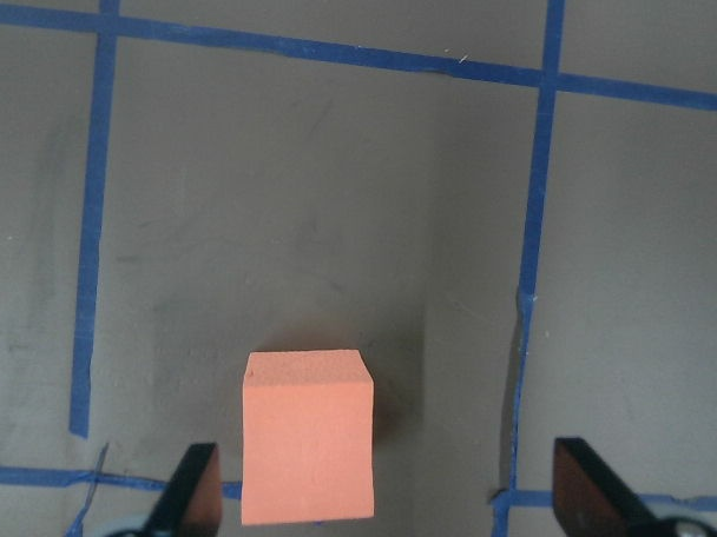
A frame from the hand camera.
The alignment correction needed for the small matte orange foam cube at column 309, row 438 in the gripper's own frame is 27 millimeters left and 31 millimeters down.
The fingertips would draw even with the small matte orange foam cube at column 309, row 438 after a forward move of 77 millimeters.
